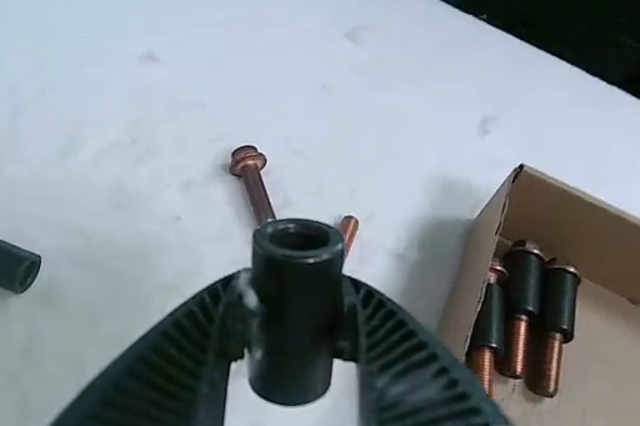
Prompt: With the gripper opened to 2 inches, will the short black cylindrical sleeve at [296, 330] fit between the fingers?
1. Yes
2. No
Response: 1

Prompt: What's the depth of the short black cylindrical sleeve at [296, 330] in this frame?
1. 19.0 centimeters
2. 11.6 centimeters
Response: 2

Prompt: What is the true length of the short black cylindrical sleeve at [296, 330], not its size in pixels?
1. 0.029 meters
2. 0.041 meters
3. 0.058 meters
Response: 2

